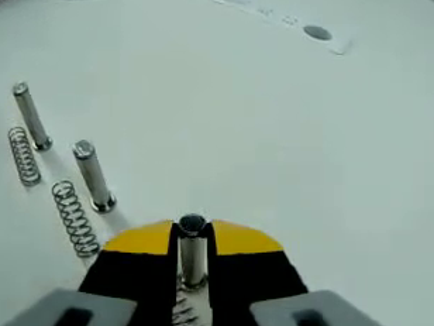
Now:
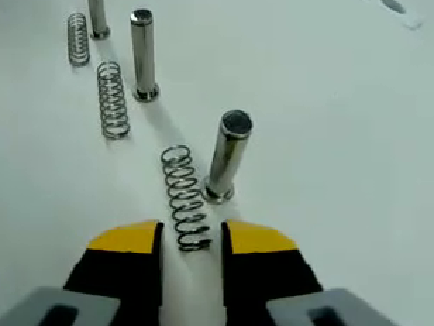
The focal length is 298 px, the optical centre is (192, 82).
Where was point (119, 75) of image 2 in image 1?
[73, 191]
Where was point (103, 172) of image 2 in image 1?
hidden
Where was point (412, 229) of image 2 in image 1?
[377, 258]
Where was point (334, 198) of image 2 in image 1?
[299, 256]
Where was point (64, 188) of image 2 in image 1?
hidden
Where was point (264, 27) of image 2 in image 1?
[197, 100]
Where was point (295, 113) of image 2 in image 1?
[245, 187]
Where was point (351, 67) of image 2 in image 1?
[289, 119]
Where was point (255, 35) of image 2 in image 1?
[191, 113]
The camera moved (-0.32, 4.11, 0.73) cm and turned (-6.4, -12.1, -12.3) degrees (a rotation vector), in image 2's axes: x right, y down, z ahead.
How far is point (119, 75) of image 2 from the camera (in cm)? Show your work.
In image 1: (73, 191)
Lens distortion: too large to triangulate
Estimated depth ~ 19.5 cm
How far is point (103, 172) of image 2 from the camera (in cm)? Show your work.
In image 1: hidden, so can't triangulate
Estimated depth ~ 14.6 cm
